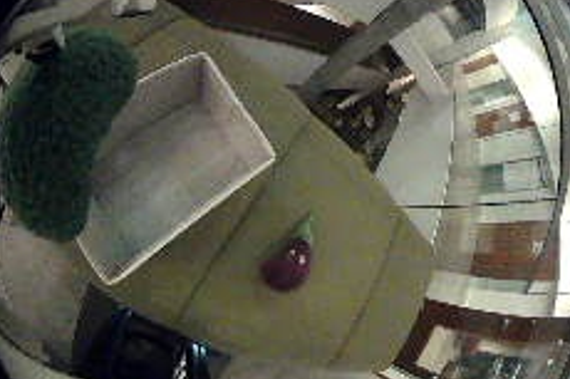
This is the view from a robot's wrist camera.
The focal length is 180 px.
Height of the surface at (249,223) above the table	0.0 centimetres
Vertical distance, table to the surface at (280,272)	8.2 centimetres
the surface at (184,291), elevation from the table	0.0 centimetres
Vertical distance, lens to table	45.3 centimetres
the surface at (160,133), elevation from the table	2.2 centimetres
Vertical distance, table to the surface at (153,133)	2.2 centimetres
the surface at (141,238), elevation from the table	1.7 centimetres
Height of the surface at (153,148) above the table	2.1 centimetres
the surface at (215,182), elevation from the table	1.9 centimetres
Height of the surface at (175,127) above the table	2.1 centimetres
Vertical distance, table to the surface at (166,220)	1.7 centimetres
